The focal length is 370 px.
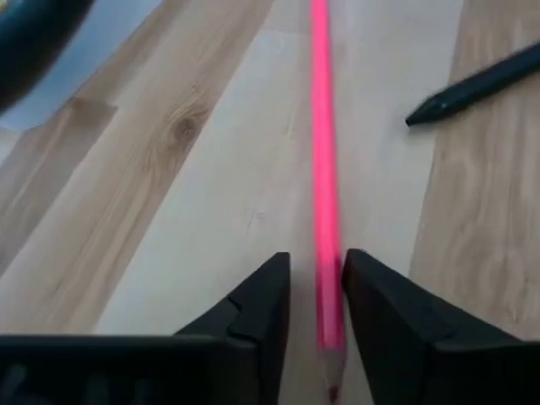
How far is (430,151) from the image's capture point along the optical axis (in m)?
0.107

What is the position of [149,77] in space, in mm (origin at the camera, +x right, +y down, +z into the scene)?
(-48, -50, 147)

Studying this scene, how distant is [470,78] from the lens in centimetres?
11.1

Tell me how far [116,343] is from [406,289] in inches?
2.35

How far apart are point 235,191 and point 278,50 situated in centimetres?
6.0

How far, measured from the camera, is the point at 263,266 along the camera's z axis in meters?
0.094

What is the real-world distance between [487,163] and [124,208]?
0.369 feet

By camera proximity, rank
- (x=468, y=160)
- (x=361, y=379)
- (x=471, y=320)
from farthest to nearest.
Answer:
(x=468, y=160), (x=361, y=379), (x=471, y=320)

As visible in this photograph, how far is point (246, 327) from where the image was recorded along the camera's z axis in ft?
0.204

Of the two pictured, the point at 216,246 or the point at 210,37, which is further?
the point at 210,37

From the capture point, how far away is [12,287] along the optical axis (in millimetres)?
116

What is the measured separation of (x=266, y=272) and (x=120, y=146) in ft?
0.256

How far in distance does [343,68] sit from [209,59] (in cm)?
5.3

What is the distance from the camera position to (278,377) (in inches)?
3.02

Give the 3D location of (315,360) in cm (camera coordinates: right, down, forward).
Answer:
(1.1, 3.8, 8.6)

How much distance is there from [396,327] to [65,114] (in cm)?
14.3

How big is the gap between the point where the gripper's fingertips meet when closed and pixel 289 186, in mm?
27

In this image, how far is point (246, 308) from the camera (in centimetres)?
6.9

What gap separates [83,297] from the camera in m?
0.109

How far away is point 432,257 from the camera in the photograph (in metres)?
0.094

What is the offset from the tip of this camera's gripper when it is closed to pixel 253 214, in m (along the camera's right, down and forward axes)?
(-0.020, -0.017, 0.001)

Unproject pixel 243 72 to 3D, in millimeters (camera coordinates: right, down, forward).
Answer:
(-10, -49, 137)

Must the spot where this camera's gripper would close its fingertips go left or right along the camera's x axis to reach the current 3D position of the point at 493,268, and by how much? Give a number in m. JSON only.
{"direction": "right", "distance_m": 0.041}

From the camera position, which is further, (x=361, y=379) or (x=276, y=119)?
(x=276, y=119)

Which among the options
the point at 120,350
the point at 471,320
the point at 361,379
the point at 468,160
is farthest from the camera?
the point at 468,160

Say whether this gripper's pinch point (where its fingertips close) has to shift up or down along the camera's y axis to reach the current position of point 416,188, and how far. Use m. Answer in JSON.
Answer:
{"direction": "up", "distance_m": 0.024}
